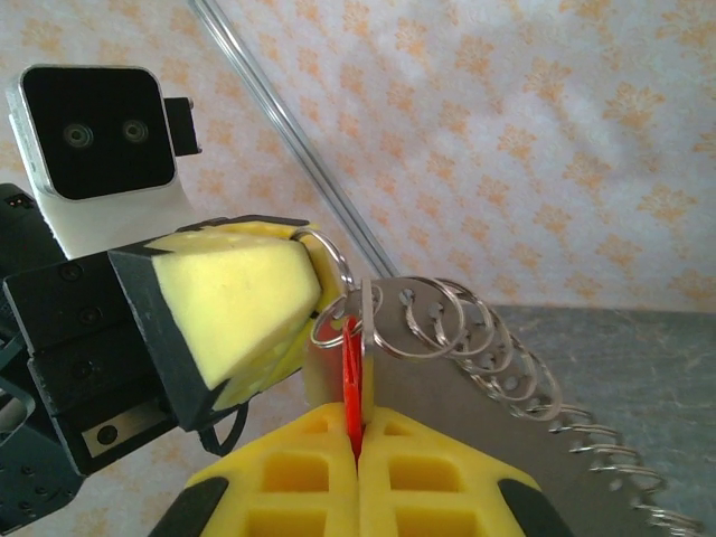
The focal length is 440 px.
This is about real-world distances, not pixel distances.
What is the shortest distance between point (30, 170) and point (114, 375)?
74 millimetres

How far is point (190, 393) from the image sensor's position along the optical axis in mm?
116

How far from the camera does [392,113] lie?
685 millimetres

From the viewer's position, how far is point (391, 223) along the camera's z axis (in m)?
0.884

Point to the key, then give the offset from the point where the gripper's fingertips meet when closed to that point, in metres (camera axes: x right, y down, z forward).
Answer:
[355,380], offset (-0.002, -0.014, -0.015)

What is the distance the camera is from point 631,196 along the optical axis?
0.522 m

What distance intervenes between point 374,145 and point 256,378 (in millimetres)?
690

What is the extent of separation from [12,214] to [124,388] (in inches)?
4.43

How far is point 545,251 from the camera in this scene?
66.5 centimetres

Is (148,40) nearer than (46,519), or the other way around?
(46,519)

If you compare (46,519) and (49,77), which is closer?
(49,77)

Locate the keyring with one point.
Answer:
[366,319]

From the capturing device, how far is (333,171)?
890mm

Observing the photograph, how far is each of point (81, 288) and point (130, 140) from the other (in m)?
0.053

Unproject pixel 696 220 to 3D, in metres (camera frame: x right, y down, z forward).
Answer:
(0.378, -0.050, 0.491)

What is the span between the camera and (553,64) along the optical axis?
18.96 inches

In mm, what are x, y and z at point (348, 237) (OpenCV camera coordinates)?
(-30, -59, 951)

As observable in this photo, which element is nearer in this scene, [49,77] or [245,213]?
[49,77]

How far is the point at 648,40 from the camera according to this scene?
1.353ft
